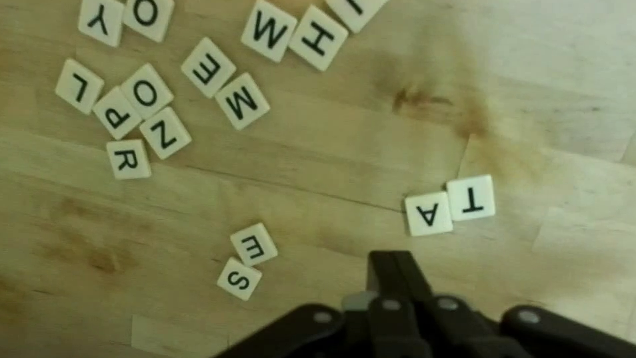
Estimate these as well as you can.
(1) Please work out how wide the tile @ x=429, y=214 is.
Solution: 1.9cm.
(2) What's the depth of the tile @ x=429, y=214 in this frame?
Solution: 22.1cm.
